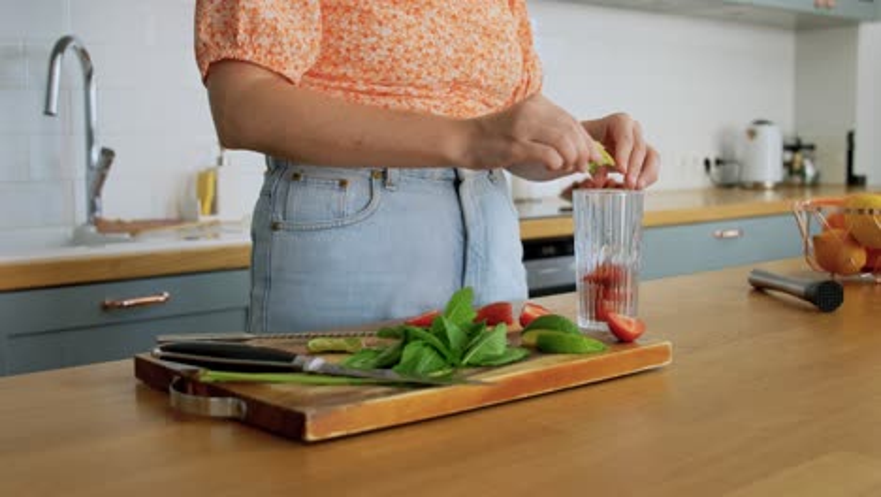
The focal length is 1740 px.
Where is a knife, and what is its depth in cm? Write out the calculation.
Pixel: (281, 364)
Edge pixels: (153, 349), (484, 383)
Apparent size = sqrt((484 - 153)^2 + (383 - 349)^2) = 333 px
Actual size: about 28.4 cm
Depth = focal length * actual size / apparent size = 1740 * 28.4 / 333 = 148.4 cm
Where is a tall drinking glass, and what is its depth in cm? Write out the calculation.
Pixel: (607, 253)
Edge pixels: (605, 328), (608, 191)
Apparent size = sqrt((608 - 605)^2 + (328 - 191)^2) = 137 px
Actual size: about 13.4 cm
Depth = focal length * actual size / apparent size = 1740 * 13.4 / 137 = 170.2 cm
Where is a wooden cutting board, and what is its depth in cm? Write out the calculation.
Pixel: (401, 401)
Edge pixels: (145, 383), (669, 360)
Apparent size = sqrt((669 - 145)^2 + (383 - 360)^2) = 525 px
Actual size: about 42.8 cm
Depth = focal length * actual size / apparent size = 1740 * 42.8 / 525 = 141.9 cm
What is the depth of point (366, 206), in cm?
193.6
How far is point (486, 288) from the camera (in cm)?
202.3
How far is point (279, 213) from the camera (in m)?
1.938
